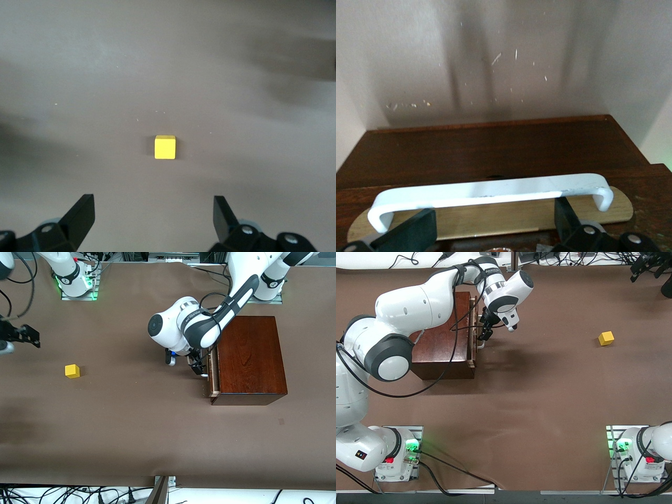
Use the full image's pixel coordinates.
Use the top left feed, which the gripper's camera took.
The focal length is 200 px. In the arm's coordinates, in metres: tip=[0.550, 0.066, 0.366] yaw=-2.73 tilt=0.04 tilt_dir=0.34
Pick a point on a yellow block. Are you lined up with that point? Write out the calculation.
Yellow block: pixel (164, 147)
Going straight down, the gripper lands at: (169, 133)
Gap right in the image ≈ -0.011 m
Gap up in the image ≈ -0.025 m
Image right, in the arm's axes = (cos(yaw), sin(yaw)) = (cos(-2.73), sin(-2.73)) = (-0.916, -0.400)
Image up, in the arm's axes = (-sin(yaw), cos(yaw)) = (0.400, -0.916)
Move = gap right × image right + gap up × image up = -0.011 × (-0.916, -0.400) + (-0.025) × (0.400, -0.916) = (0.000, 0.027) m
Goal = tip + move = (0.550, 0.066) + (0.000, 0.027) = (0.550, 0.093) m
Distance to move = √(0.000² + 0.027²) = 0.027 m
Lined up (within 0.02 m)? 0.027 ≥ 0.02, so no
